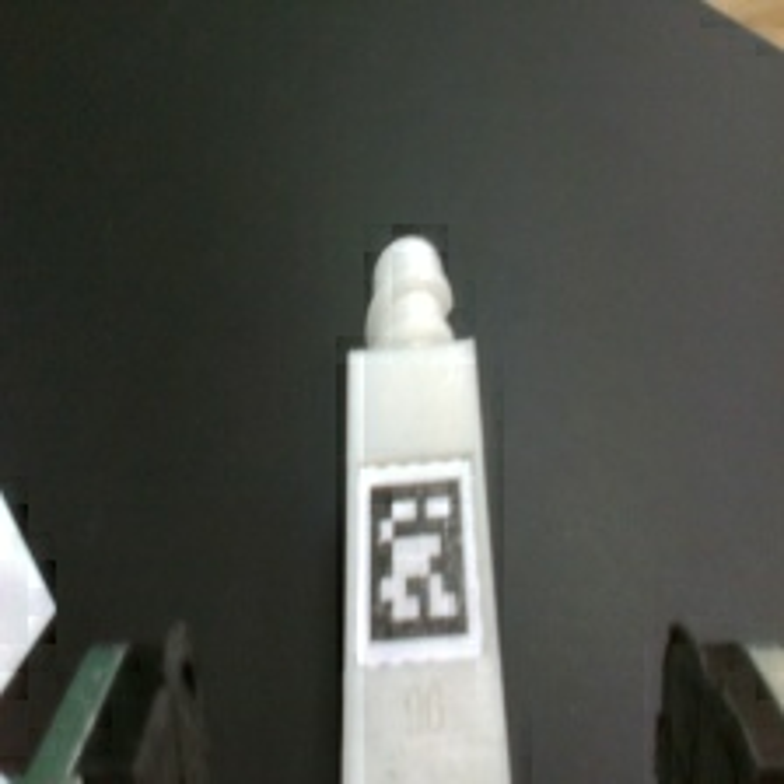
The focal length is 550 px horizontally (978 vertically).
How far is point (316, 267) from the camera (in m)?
0.18
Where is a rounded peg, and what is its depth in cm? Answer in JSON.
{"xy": [418, 281], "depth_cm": 14.7}
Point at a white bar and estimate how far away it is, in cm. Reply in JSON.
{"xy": [421, 526], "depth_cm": 11.7}
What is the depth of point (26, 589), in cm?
15.0
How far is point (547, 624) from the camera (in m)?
0.14
